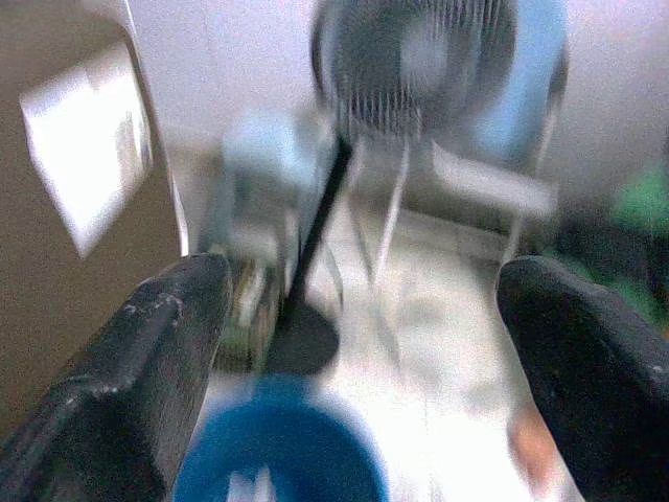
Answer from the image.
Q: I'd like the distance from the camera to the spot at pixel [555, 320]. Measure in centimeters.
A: 7.8
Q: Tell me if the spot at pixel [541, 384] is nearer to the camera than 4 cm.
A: No
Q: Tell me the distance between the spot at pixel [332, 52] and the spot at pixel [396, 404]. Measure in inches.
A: 30.2
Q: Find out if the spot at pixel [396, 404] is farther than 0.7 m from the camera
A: Yes
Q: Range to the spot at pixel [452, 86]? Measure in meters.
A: 0.543
